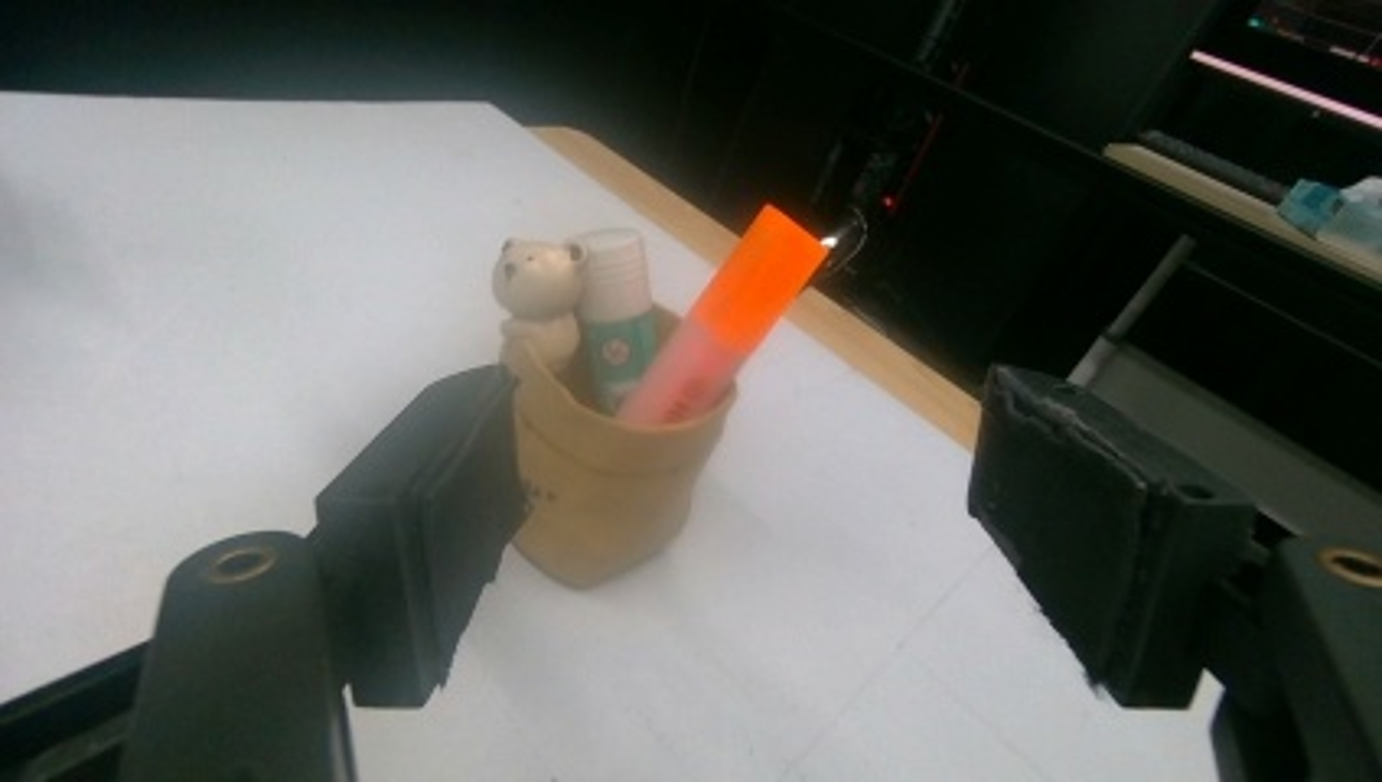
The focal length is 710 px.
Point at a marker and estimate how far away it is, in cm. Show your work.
Location: (718, 317)
Endpoints: (694, 308), (755, 351)
Size in pixels = sqrt((755 - 694)^2 + (351 - 308)^2) = 75 px
Actual size ≈ 2.3 cm
Depth = focal length * actual size / size in pixels = 710 * 2.3 / 75 = 21.8 cm
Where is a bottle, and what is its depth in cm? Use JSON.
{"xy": [617, 317], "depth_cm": 23.1}
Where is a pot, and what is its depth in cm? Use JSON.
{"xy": [607, 474], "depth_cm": 21.0}
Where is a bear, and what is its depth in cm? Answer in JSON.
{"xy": [539, 294], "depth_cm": 21.1}
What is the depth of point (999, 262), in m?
1.648
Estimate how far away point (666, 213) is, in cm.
56.6
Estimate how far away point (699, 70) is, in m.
1.436
